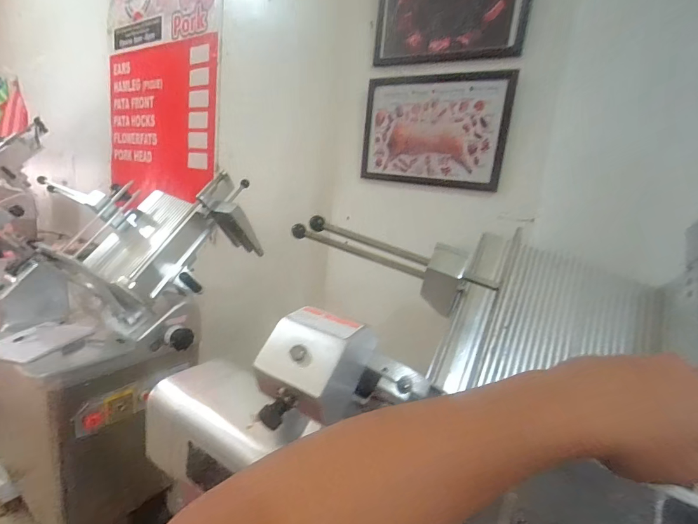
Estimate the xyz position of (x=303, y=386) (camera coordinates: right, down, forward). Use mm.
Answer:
(-39, 108, 306)

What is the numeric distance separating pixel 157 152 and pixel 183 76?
39.5 cm

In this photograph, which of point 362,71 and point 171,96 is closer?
point 362,71

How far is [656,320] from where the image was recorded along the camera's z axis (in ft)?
1.758

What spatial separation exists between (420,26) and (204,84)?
101.0 cm

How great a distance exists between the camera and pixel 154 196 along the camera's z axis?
4.127 feet

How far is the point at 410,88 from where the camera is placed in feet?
2.804

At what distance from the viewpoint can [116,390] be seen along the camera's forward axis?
0.952m

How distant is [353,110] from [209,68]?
82.4 cm

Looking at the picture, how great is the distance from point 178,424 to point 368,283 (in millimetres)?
606

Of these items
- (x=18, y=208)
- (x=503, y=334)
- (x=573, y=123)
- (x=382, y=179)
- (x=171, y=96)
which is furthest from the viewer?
(x=18, y=208)

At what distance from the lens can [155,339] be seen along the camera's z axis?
1.038m

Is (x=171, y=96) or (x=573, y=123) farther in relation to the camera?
(x=171, y=96)

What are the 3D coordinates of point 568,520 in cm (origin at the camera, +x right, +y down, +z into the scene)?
(28.4, 33.3, 45.6)

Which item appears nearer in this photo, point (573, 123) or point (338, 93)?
point (573, 123)

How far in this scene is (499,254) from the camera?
0.611 m

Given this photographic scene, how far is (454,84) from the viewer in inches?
31.61

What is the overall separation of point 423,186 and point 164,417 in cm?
72.4

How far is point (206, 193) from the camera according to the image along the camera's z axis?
104.0 centimetres

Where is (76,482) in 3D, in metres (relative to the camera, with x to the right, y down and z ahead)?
(-0.714, 0.579, 0.927)

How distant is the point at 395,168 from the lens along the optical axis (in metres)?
0.904

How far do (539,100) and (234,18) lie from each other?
1.115 m

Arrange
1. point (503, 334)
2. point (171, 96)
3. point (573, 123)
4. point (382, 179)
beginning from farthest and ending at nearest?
point (171, 96) > point (382, 179) > point (573, 123) > point (503, 334)
